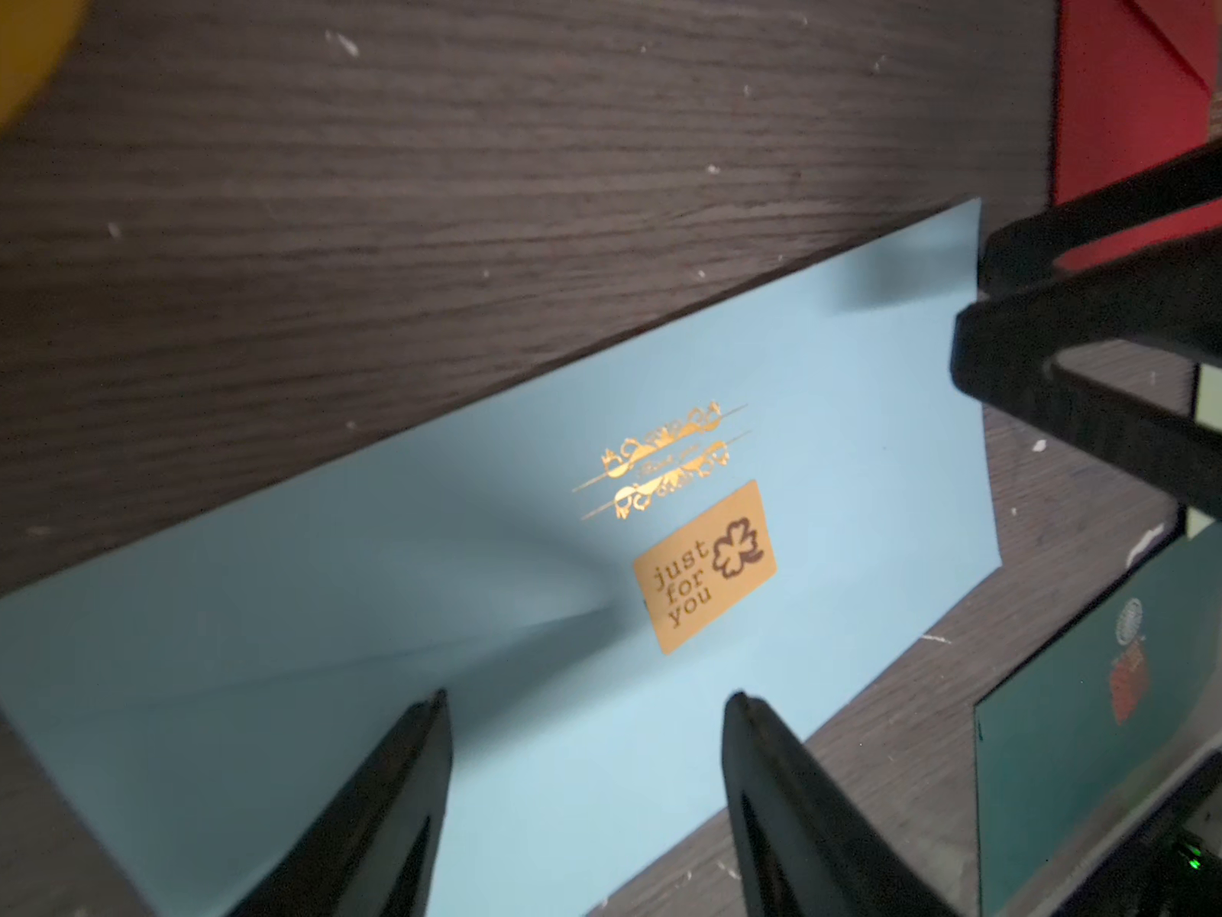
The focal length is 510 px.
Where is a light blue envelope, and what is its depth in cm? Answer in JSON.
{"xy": [386, 634], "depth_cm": 8.9}
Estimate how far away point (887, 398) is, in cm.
13.5
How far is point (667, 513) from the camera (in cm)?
11.0
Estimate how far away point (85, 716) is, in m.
0.07
